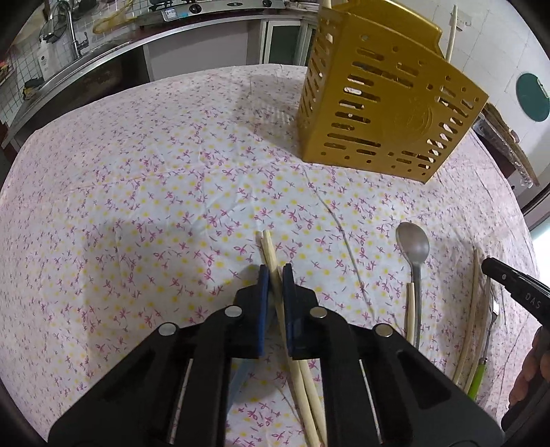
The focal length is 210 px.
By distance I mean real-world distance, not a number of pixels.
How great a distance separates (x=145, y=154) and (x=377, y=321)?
233mm

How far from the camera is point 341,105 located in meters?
0.131

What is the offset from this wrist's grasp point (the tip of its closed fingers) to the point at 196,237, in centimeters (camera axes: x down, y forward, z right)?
(-2.2, 0.5, -5.2)

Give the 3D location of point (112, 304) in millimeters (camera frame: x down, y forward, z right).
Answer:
(58, 104, -109)

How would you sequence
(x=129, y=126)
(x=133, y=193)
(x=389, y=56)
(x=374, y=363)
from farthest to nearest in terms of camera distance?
(x=129, y=126), (x=133, y=193), (x=389, y=56), (x=374, y=363)

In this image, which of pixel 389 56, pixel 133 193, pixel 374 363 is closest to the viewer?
pixel 374 363

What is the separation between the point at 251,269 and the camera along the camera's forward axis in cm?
13.0

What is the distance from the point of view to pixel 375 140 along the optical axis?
0.513ft

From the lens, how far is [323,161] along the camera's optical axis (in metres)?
0.182

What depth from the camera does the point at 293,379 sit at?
0.323ft

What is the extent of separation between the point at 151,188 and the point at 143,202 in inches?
0.50

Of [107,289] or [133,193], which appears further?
[133,193]

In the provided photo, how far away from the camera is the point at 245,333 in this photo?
0.065m

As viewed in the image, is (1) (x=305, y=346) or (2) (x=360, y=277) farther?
(2) (x=360, y=277)

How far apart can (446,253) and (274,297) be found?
17.0 cm

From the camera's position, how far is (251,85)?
0.771 feet

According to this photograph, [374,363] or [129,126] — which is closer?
[374,363]

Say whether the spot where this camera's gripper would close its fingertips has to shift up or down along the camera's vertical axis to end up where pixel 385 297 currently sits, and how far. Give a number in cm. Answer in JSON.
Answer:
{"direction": "down", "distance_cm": 2.2}

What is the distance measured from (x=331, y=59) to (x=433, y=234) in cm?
17.6

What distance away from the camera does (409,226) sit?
160 mm

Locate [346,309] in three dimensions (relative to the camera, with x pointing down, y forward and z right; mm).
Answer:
(59, 125, 47)

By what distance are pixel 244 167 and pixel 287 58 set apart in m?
1.312

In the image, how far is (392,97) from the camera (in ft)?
0.386

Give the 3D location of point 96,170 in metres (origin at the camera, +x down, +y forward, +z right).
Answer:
(-0.048, 0.149, -0.175)

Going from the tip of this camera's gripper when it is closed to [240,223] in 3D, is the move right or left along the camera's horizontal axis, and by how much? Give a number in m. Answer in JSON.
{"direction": "left", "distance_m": 0.023}

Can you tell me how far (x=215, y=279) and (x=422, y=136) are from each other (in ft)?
0.662

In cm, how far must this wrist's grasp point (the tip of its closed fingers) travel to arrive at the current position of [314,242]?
3.7
